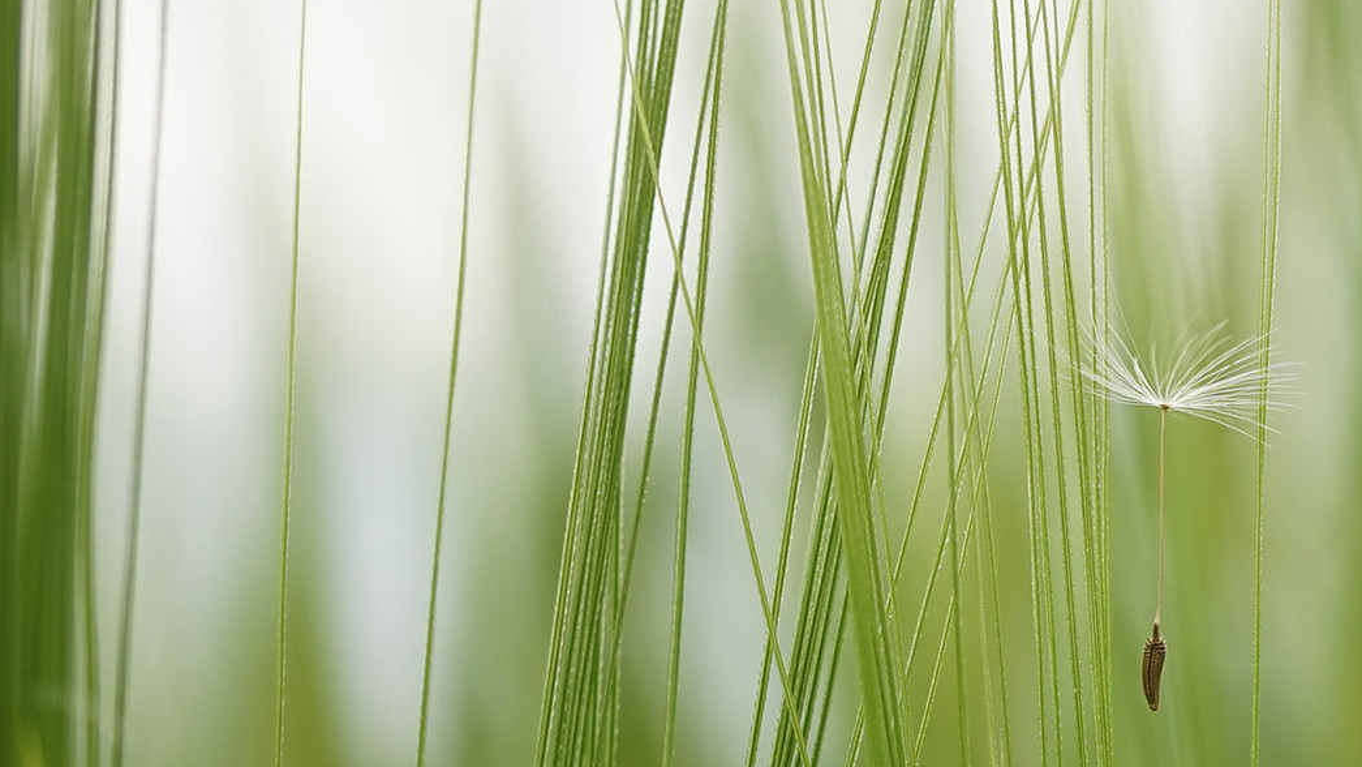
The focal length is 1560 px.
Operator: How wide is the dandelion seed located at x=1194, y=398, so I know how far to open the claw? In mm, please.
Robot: It's about 8 millimetres across.
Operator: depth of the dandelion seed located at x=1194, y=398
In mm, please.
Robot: Somewhere near 65 millimetres.
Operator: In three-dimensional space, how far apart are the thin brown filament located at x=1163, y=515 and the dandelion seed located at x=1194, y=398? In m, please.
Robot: Roughly 0.005 metres.
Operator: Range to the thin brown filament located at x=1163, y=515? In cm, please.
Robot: Approximately 6.6 centimetres.
